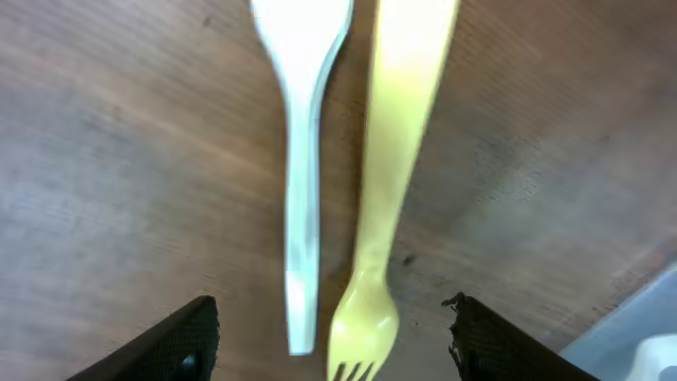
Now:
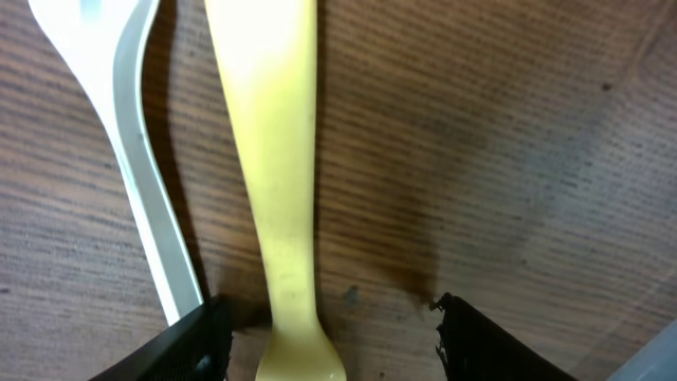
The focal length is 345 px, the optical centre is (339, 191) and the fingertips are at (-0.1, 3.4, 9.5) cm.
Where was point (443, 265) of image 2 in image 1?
[475, 252]
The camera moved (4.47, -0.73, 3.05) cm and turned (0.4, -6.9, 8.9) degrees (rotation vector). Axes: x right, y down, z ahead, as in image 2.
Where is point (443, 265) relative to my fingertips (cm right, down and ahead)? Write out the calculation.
Same point in image 1: (475, 252)
Lens distortion: small
With the camera's turn undone = (475, 252) rotated by (-0.4, 6.9, -8.9) degrees = (534, 232)
Shift in x = 534 - 443 = 91 px
Pixels from centre = 534 - 339 = 195 px
Depth = (focal length * move right - pixels from centre * move ahead) / shift = (345 * 4.47 - 195 * 3.05) / 91 = (1542.15 - 594.75) / 91 = 947.4 / 91 = 10.4 cm
Right of the camera = (x - centre x) * depth / focal length = (443 - 339) * 10.4 / 345 = 3.1 cm
Down from the camera = (y - centre y) * depth / focal length = (265 - 191) * 10.4 / 345 = 2.2 cm
From the fingertips = (right, down, depth) - fingertips = (3.1, 2.2, 10.4) - (-0.1, 3.4, 9.5) = (3.2, -1.2, 0.9) cm
Would the fingertips close on that exact spot? maybe
